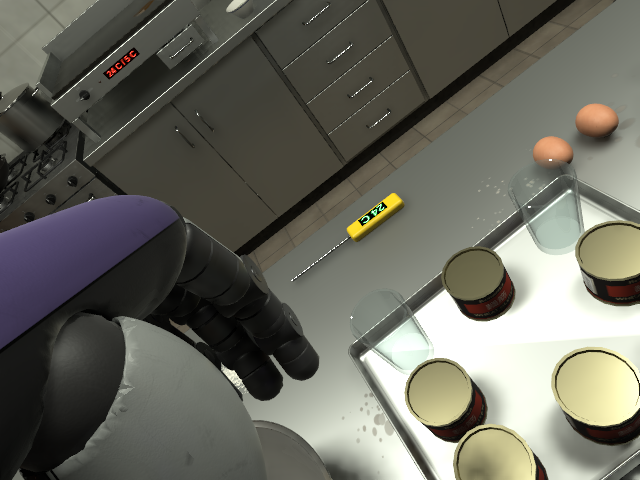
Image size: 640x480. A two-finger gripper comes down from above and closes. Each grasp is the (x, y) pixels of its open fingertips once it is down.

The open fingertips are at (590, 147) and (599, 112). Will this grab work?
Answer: Yes

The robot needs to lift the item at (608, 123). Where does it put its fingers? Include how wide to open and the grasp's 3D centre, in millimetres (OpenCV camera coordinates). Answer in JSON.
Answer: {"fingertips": [[566, 134], [632, 121]], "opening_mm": 78, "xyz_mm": [372, -150, 643]}

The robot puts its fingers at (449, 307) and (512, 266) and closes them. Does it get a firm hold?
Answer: Yes

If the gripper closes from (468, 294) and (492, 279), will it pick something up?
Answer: No

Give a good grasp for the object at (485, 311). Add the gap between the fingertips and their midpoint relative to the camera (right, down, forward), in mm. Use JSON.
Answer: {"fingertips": [[446, 304], [515, 269]], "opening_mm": 90, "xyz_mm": [193, 56, 578]}

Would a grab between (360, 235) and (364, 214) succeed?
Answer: No

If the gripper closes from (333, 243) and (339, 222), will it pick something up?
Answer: No

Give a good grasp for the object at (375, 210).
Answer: [[343, 234], [379, 235]]

